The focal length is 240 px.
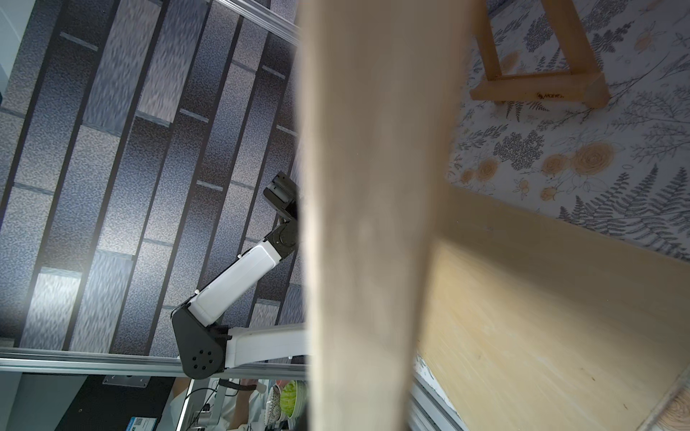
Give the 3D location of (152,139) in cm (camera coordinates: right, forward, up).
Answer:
(-52.8, 65.1, 19.6)

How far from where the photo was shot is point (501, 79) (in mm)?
391

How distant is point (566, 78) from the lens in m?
0.299

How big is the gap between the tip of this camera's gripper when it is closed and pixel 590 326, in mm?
309

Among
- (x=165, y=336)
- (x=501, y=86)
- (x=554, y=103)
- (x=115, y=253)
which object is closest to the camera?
(x=554, y=103)

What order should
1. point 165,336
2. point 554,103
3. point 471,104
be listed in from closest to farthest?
point 554,103, point 471,104, point 165,336

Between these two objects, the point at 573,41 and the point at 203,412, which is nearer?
the point at 573,41

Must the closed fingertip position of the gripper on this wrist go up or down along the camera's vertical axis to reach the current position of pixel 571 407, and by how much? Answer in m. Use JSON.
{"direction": "down", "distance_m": 0.137}

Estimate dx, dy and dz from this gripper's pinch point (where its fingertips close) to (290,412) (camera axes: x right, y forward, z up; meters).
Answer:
(-0.192, 0.701, -0.550)

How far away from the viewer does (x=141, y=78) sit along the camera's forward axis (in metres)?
0.631

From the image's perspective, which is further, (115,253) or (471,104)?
(115,253)

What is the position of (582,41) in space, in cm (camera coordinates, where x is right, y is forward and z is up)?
(26.0, 26.8, 18.3)

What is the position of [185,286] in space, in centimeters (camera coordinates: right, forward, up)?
(-47.7, 70.8, -19.1)

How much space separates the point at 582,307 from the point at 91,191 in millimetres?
986

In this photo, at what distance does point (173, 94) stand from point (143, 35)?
0.142 metres

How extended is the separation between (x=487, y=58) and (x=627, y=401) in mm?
434

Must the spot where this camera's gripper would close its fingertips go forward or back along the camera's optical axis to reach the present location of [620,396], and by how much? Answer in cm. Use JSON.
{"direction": "forward", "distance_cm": 13.2}

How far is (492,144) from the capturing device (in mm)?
433

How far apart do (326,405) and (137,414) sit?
0.977 metres

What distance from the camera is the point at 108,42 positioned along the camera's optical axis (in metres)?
0.601

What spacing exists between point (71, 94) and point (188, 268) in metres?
0.478

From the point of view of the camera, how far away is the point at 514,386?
0.307 m

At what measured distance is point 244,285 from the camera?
0.470 metres

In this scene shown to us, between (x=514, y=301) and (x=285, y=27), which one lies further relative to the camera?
(x=285, y=27)

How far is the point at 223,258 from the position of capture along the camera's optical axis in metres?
0.742

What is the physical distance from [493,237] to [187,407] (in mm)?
1019

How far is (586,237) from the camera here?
277 millimetres
